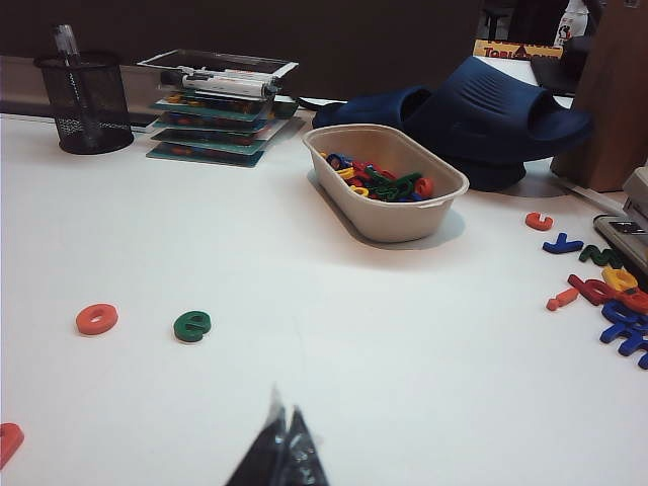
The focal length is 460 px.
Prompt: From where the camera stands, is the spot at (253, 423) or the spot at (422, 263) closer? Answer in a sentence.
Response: In this photo, of the spot at (253, 423) and the spot at (422, 263), the one closer to the camera is the spot at (253, 423).

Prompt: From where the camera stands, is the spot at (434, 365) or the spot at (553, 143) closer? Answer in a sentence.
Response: In this photo, of the spot at (434, 365) and the spot at (553, 143), the one closer to the camera is the spot at (434, 365).

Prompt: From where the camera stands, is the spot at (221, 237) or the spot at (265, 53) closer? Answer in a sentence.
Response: In this photo, of the spot at (221, 237) and the spot at (265, 53), the one closer to the camera is the spot at (221, 237).

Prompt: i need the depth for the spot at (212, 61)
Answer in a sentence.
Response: The z-distance from the camera to the spot at (212, 61) is 24.3 inches.

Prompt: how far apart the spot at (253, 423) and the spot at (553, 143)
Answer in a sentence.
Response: The spot at (253, 423) and the spot at (553, 143) are 15.0 inches apart.

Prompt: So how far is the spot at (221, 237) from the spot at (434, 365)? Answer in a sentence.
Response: The 3D distance between the spot at (221, 237) and the spot at (434, 365) comes to 8.3 inches.

